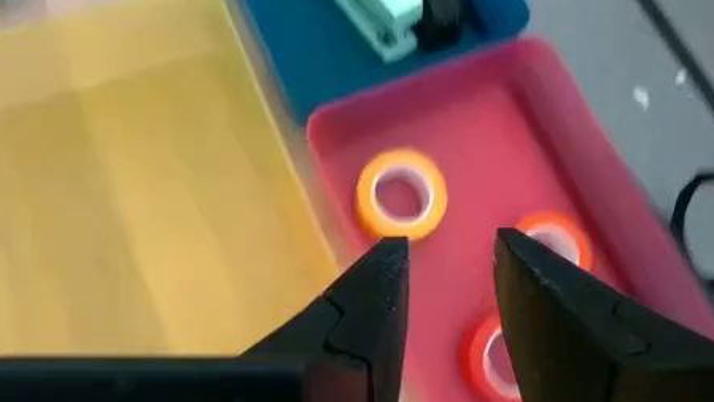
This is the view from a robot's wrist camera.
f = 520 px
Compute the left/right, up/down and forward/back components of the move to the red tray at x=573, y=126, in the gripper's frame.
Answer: Right 11.3 cm, down 4.9 cm, forward 25.8 cm
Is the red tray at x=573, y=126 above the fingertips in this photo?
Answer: Yes
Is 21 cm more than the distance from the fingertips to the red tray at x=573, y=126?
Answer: No
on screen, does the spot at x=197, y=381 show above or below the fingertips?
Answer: Below
